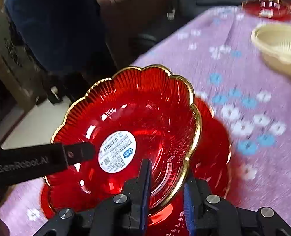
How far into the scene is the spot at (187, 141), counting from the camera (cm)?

12.5 cm.

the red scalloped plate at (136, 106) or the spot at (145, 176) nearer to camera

The spot at (145, 176).

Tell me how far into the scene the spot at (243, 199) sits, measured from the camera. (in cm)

13.3 cm.

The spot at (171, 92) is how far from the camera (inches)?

6.1 in.

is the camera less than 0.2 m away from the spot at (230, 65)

No.

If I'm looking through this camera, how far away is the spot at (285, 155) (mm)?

141 mm.

